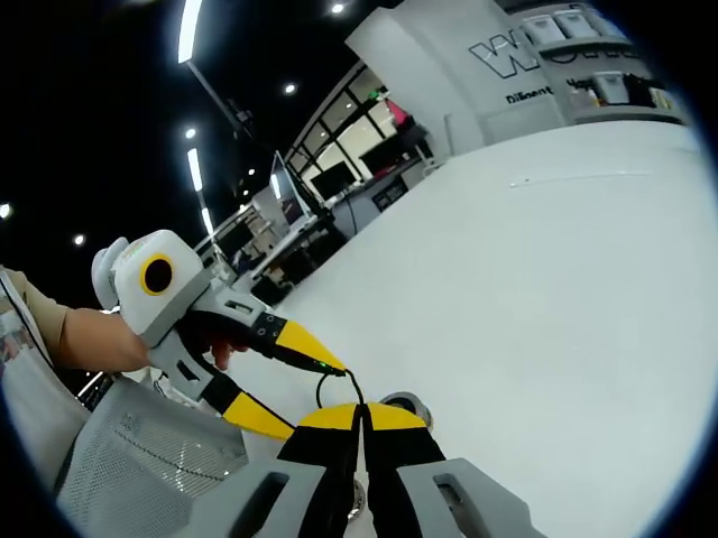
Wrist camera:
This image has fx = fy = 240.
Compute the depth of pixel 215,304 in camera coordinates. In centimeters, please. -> about 14.9cm
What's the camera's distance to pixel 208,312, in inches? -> about 5.7in
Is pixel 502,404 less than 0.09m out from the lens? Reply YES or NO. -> NO
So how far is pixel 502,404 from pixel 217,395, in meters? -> about 0.176m
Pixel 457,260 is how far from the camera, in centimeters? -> about 28.2cm
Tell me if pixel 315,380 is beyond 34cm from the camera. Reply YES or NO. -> NO
